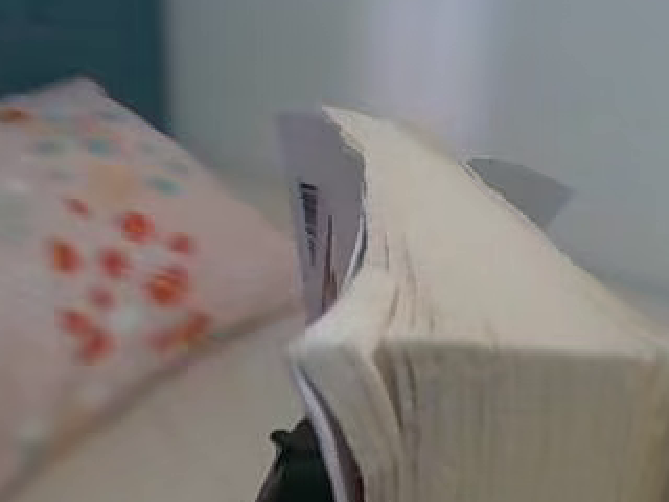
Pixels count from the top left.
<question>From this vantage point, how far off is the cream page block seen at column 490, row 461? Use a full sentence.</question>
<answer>The cream page block seen at column 490, row 461 has a depth from the camera of 6.0 centimetres.</answer>
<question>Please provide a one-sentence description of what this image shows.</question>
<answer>The image shows a close view of a thick object made of many pale sheets, resembling a book, beside a blurred light pink item with red and blue-green spots.</answer>
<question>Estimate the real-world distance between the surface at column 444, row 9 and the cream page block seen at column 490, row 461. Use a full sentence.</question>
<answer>Going straight from the surface at column 444, row 9 to the cream page block seen at column 490, row 461 covers 95.1 centimetres.</answer>
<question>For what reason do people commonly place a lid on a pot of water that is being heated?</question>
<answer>A lid retains heat, so the water comes to a boil more quickly.</answer>
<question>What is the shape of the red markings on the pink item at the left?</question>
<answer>Roughly round spots</answer>
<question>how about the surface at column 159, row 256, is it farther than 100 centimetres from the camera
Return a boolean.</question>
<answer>False</answer>
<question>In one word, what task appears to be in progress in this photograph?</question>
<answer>Grasping</answer>
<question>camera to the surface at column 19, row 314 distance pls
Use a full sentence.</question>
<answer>The surface at column 19, row 314 is at a depth of 62.2 centimetres.</answer>
